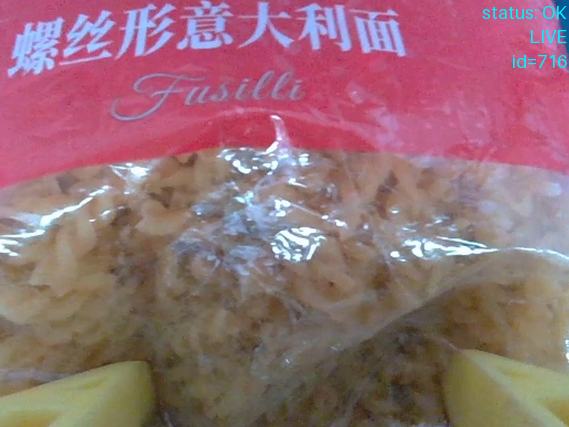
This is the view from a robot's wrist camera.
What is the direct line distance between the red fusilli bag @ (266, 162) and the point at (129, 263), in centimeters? 3 cm
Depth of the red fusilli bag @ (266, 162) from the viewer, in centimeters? 8 cm
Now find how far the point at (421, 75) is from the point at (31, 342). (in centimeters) 9 cm
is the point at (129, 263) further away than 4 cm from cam yes
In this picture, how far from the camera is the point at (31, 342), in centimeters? 8 cm
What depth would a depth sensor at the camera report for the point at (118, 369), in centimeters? 8 cm
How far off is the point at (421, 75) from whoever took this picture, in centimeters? 9 cm
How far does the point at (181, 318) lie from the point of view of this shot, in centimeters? 8 cm
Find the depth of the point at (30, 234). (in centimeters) 8 cm
